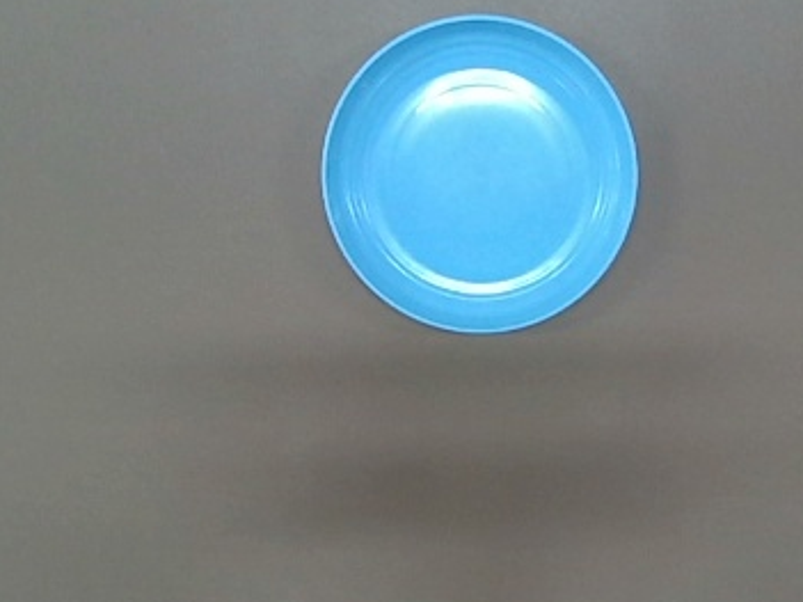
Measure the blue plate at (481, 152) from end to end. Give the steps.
True span ≈ 19.7 cm
Edge pixels: (480, 17), (480, 333)
Apparent span = 333 - 17 = 316 px
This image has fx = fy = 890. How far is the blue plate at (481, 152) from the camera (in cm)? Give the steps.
Depth = focal length × true span / apparent span = 890 × 19.7 / 316 = 55.5 cm
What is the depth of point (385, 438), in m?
0.61
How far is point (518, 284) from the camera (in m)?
0.58
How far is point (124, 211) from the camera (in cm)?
58.0
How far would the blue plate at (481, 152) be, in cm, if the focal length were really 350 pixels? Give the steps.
Depth = focal length × true span / apparent span = 350 × 19.7 / 316 = 21.8 cm
